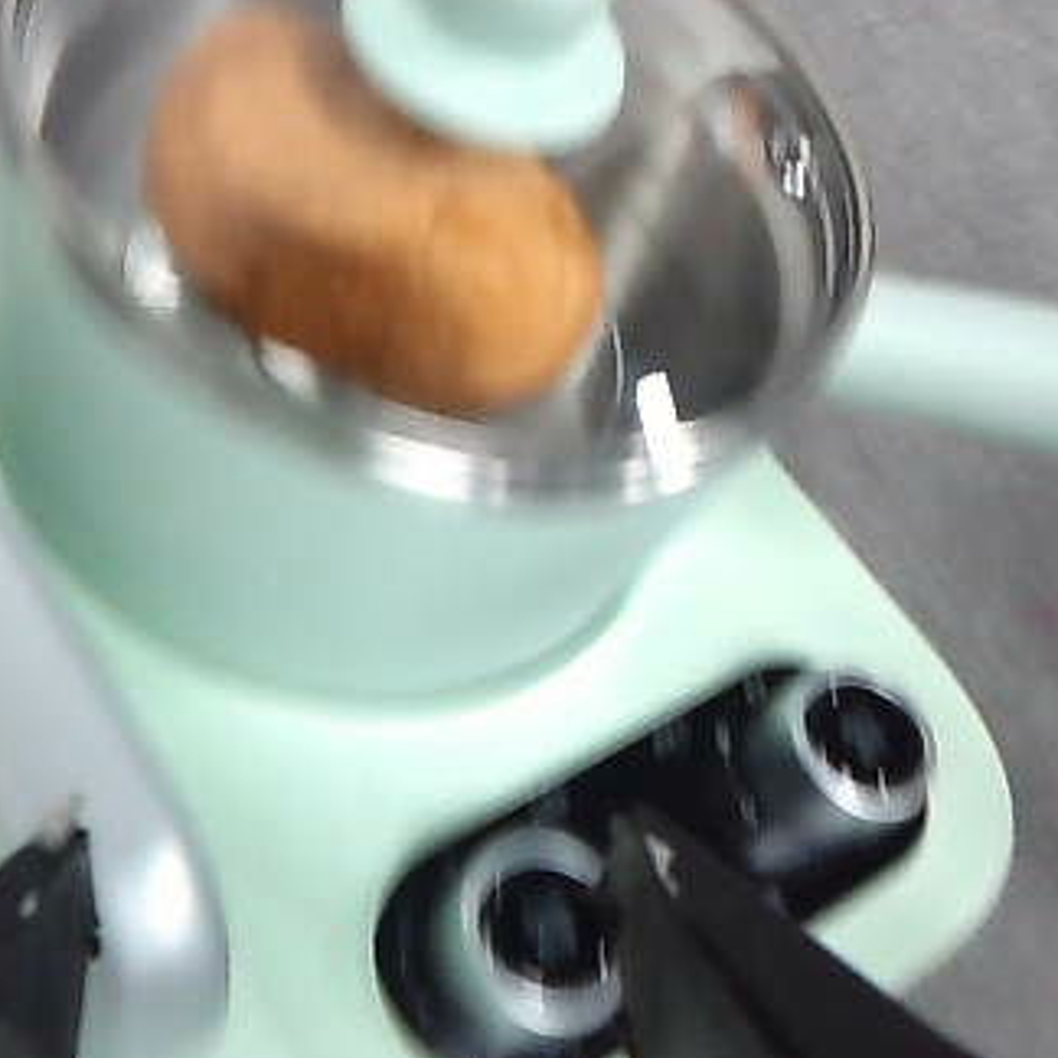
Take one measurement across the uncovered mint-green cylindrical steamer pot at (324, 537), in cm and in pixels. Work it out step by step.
True size ≈ 17.1 cm
Edges: (189, 649), (739, 2)
Size in the image = √((739 - 189)² + (649 - 2)²) = 849 px
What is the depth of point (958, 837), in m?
0.314
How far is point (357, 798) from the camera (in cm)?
28.4
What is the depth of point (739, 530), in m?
0.345
